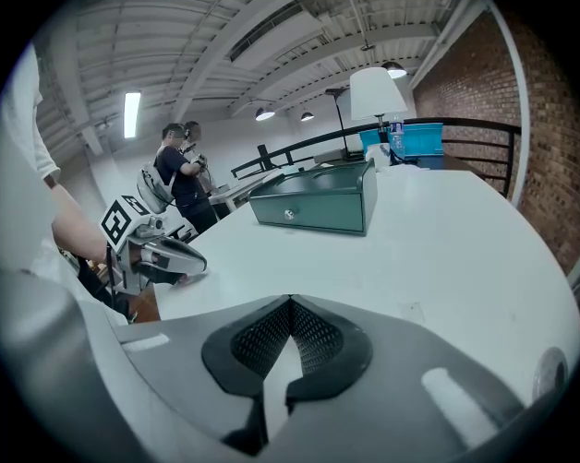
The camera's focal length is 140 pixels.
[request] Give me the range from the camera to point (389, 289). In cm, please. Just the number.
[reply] 12.4
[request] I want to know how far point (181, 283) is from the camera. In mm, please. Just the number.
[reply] 237
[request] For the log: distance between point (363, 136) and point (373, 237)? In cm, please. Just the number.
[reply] 74.1
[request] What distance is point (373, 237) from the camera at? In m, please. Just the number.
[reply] 0.193
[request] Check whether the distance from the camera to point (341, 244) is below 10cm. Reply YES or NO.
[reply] NO.
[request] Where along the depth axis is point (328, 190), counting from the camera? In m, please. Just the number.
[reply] 0.194
